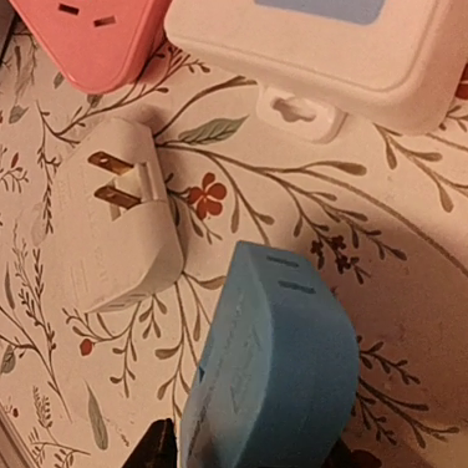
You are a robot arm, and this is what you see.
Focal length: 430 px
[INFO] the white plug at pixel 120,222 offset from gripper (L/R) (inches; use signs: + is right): -1.5
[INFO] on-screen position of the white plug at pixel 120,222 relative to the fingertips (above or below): above
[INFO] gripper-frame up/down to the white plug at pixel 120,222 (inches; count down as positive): -1.1
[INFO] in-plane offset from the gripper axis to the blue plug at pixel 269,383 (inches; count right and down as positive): 0.2, -1.5
